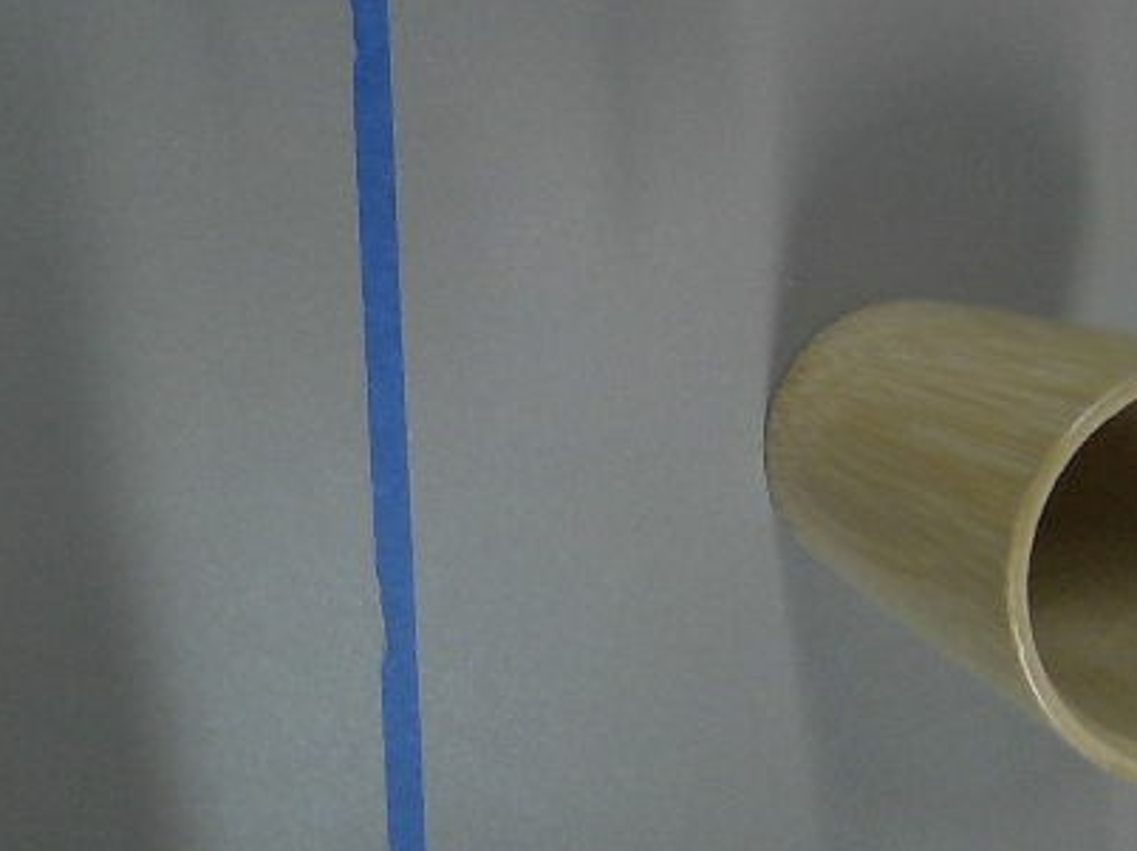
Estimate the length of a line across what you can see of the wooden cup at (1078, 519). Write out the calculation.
Physical size ≈ 7.3 cm
Edge pixels: (1045, 720), (1110, 335)
Size in pixels = √((1110 − 1045)² + (720 − 335)²) = 390 px
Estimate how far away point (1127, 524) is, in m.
0.32
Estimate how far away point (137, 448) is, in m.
0.34
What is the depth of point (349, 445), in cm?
34.5
